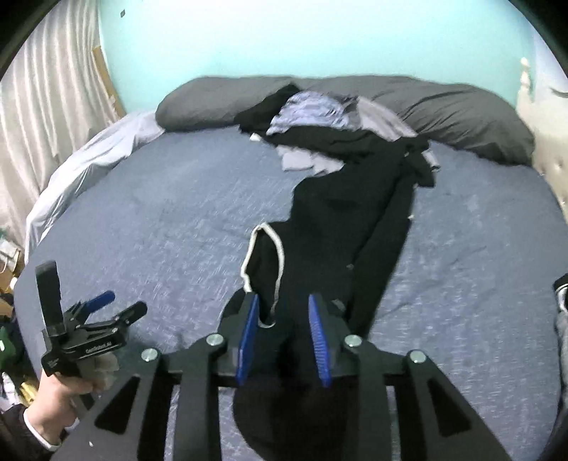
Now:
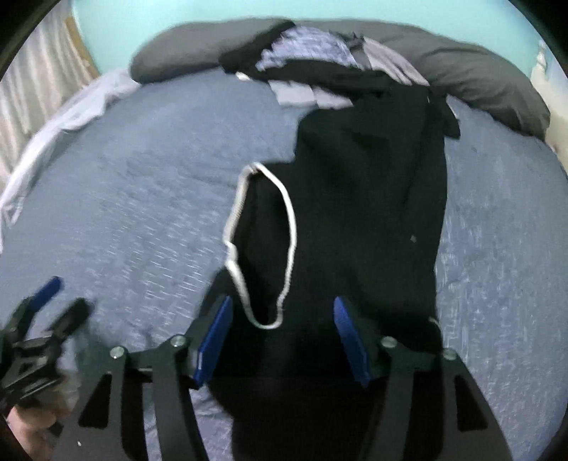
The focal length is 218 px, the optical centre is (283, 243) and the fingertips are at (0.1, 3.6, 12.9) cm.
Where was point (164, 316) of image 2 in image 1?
[194, 323]
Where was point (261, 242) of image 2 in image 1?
[263, 277]
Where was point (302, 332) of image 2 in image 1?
[288, 335]
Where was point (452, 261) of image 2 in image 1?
[406, 289]
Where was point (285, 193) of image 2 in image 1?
[279, 243]
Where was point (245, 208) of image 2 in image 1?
[253, 253]
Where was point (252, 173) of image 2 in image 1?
[258, 230]
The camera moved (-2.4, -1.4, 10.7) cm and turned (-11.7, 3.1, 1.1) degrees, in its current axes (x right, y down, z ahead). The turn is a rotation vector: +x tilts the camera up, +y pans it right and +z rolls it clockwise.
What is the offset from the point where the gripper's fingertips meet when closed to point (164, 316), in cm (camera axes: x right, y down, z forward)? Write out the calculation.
In image 1: (194, 323)
Lens distortion: noticeable, but triangulation still works here
Without the rotation = (194, 323) rotated by (11.7, -3.1, -1.1) degrees = (186, 278)
Parallax in y = 278 - 316 = -38 px
Pixels from centre = 278 - 243 = 35 px
Depth = (focal length × move down - pixels from centre × move ahead) / parallax = (218 × (-1.4) - 35 × 10.7) / (-38) = (-305.2 - 374.5) / (-38) = -679.7 / (-38) = 17.9 cm
Right of the camera ≈ -11.4 cm
Down from the camera ≈ 7.1 cm
From the fingertips = (right, down, depth) - fingertips = (-11.4, 7.1, 17.9) - (0.1, 3.6, 12.9) = (-11.5, 3.5, 5.0) cm
Between the fingers? no
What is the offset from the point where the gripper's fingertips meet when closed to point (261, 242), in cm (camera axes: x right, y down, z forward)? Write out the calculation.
In image 1: (263, 277)
Lens distortion: too large to triangulate
Depth ≈ 20.1 cm
Right of the camera = (x - centre x) × depth / focal length = (261 - 283) × 20.1 / 218 = -2.0 cm
Down from the camera = (y - centre y) × depth / focal length = (242 - 243) × 20.1 / 218 = -0.1 cm
From the fingertips = (right, down, depth) - fingertips = (-2.0, -0.1, 20.1) - (0.1, 3.6, 12.9) = (-2.1, -3.7, 7.2) cm
Between the fingers? no
